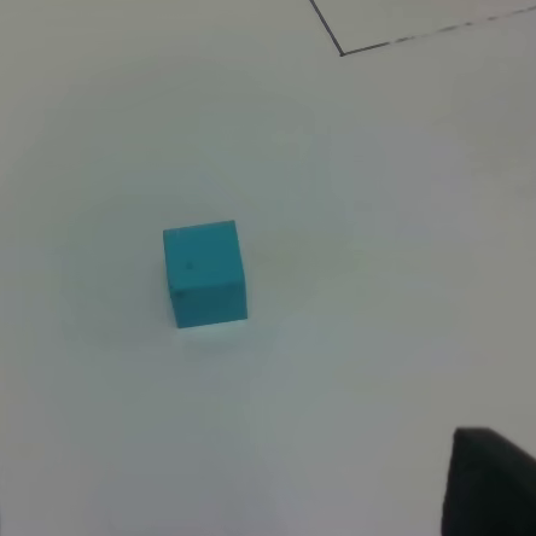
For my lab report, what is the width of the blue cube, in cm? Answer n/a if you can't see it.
4 centimetres.

